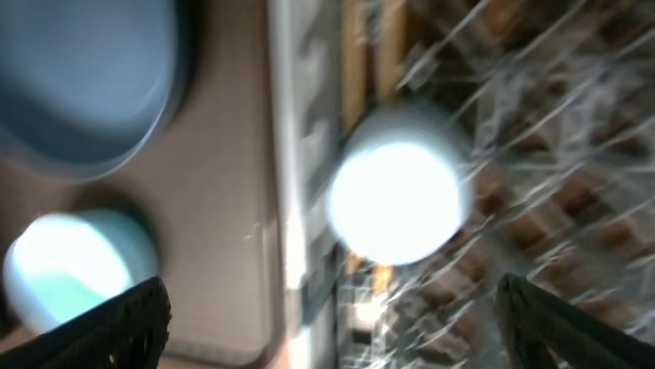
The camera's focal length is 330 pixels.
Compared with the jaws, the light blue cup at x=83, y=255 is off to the left.
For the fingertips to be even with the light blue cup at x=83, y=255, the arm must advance 19.8 centimeters.
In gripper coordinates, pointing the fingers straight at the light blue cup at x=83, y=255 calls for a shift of 24.4 centimeters left and 13.3 centimeters down.
